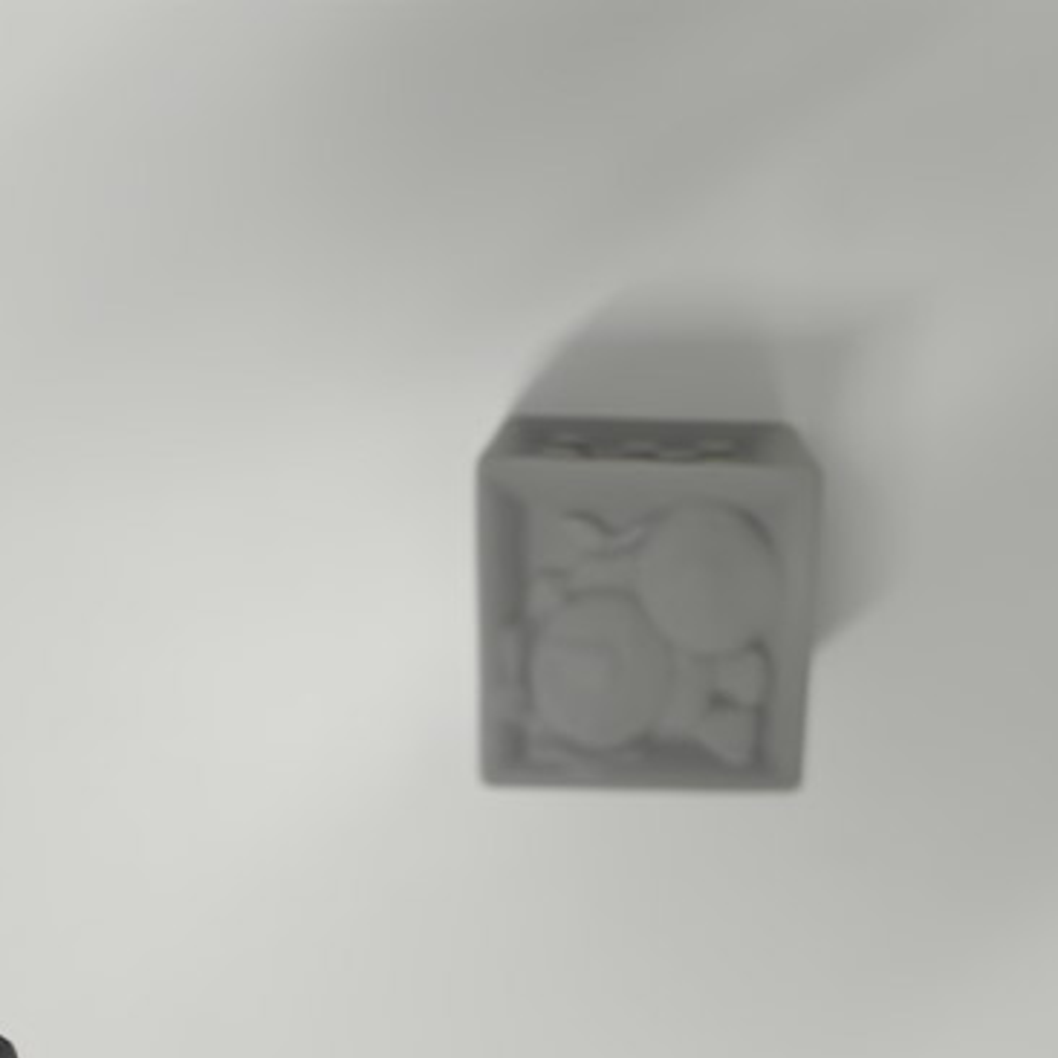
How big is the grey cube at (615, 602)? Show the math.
True size: about 5.3 cm
Edge pixels: (481, 600), (814, 607)
Apparent size = sqrt((814 - 481)^2 + (607 - 600)^2) = 333 px
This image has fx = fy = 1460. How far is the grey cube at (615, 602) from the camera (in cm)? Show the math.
Distance = focal length * true size / apparent size = 1460 * 5.3 / 333 = 23.2 cm
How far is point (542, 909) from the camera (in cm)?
30.7
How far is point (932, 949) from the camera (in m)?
0.31
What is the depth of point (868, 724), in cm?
29.3
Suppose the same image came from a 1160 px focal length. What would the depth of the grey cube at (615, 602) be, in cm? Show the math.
Distance = focal length * true size / apparent size = 1160 * 5.3 / 333 = 18.5 cm
